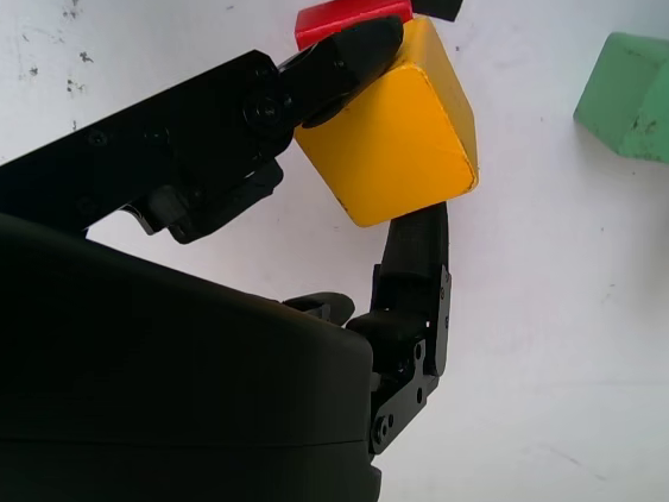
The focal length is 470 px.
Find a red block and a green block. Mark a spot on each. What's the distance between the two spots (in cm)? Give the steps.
Red block: at (320, 20), depth ≈ 19.8 cm
Green block: at (639, 104), depth ≈ 21.1 cm
Gap across the image ≈ 14.9 cm
Depth gap = 21.1 − 19.8 = 1.3 cm
Distance = √(gap across the image² + depth gap²) = √(14.9² + 1.3²) = 15.0 cm
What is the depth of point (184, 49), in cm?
24.3
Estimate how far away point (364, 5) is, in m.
0.198
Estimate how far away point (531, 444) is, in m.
0.447
